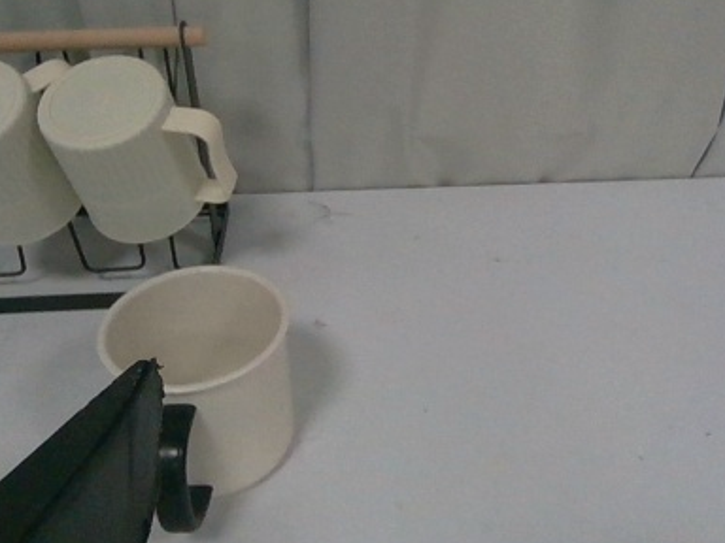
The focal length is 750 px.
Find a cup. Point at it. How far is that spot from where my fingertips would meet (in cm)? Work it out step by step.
Where the fingertips would meet: at (435, 364), depth ≈ 10.0 cm
Cup: at (210, 323), depth ≈ 43.3 cm
Ahead = object depth − fingertip depth = 43.3 − 10.0 = 33.3 cm
Right of the fingertips ≈ -10.3 cm
Down from the fingertips ≈ 5.1 cm
Distance = √(ahead² + right² + down²) = √(33.3² + (-10.3)² + 5.1²) = 35.2 cm
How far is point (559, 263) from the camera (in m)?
0.57
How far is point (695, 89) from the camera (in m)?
0.60
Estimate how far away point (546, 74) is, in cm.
59.1
